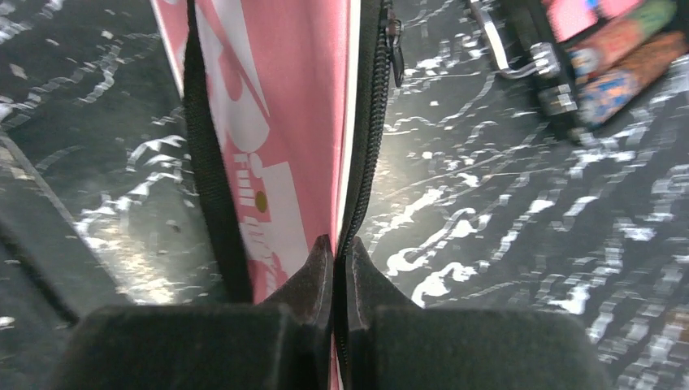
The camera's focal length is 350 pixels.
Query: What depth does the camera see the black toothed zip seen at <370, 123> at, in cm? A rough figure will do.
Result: 11 centimetres.
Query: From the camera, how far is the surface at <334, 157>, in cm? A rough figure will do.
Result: 12 centimetres.
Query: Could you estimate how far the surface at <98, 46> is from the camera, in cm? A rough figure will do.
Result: 23 centimetres.
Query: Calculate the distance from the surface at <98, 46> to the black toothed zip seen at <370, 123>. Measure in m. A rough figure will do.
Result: 0.22 metres.
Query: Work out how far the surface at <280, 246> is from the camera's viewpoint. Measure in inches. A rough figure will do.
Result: 7 inches.
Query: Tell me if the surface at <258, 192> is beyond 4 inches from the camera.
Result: Yes.
